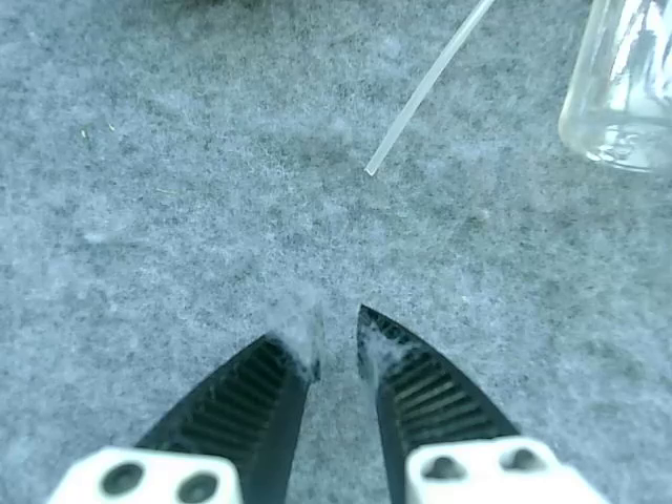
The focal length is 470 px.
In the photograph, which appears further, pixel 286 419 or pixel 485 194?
pixel 485 194

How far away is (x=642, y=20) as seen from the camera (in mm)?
133

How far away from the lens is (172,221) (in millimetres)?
134

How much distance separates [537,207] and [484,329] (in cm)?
3.7

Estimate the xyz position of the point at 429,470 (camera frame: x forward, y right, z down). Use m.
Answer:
(0.074, 0.015, 0.034)

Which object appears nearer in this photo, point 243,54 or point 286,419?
point 286,419

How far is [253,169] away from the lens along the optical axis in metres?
0.13

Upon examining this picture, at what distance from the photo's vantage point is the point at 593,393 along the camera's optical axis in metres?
0.13

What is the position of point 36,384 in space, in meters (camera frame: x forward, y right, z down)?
(0.132, -0.083, 0.037)

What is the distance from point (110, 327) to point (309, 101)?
84 mm

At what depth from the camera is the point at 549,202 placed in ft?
0.43

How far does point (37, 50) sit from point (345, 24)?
9.1cm

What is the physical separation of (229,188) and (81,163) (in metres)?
0.04

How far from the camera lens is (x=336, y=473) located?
5.04 inches

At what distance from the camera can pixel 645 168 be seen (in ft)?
0.43

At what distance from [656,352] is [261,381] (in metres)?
0.11

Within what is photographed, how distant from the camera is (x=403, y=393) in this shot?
9.7 cm

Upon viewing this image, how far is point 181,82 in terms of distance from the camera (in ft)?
0.45

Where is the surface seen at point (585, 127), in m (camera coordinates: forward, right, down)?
(0.132, 0.069, -0.034)

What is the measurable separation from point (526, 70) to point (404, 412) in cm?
10.0
